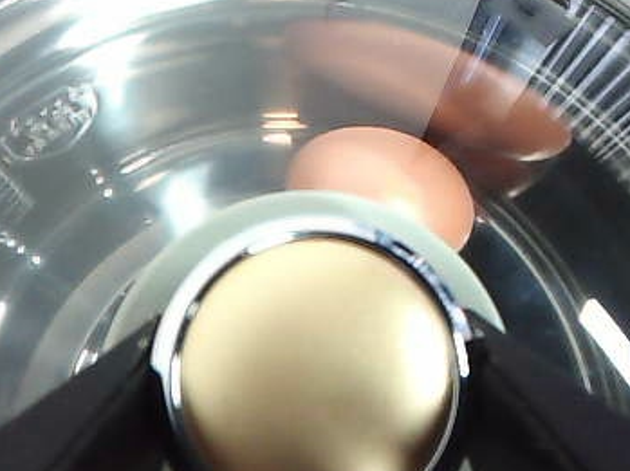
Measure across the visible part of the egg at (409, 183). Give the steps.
Real span ≈ 5.0 cm
Edge pixels: (306, 144), (476, 209)
Span in the image = √((476 − 306)² + (209 − 144)²) = 182 px
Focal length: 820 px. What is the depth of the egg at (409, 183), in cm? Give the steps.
Distance from the camera = focal length × real span ÷ span in the image = 820 × 5.0 ÷ 182 = 22.5 cm
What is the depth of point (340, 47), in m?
0.213
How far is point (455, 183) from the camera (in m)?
0.220
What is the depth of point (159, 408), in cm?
11.3
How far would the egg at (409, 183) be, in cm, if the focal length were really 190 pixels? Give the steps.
Distance from the camera = focal length × real span ÷ span in the image = 190 × 5.0 ÷ 182 = 5.2 cm
